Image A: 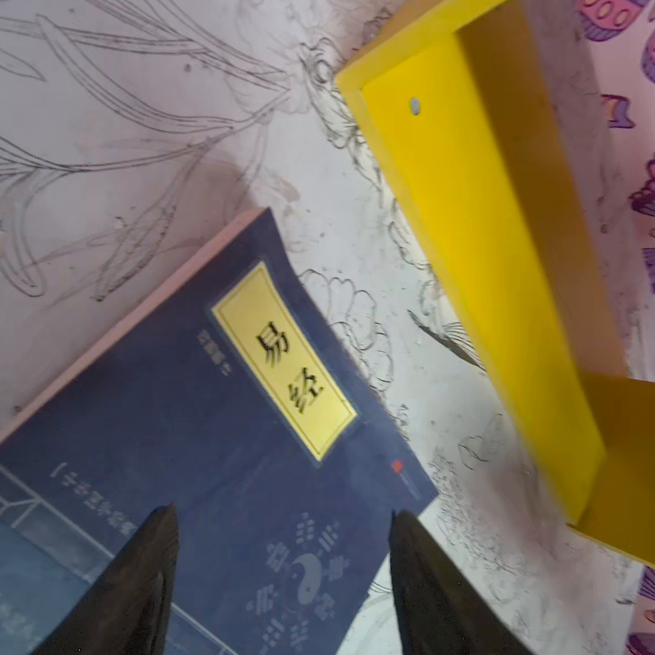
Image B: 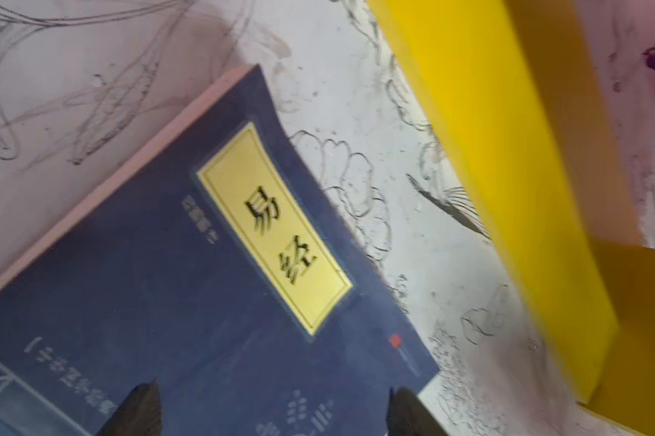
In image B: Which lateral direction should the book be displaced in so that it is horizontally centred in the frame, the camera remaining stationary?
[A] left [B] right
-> [B]
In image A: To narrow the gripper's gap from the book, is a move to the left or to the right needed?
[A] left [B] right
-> [A]
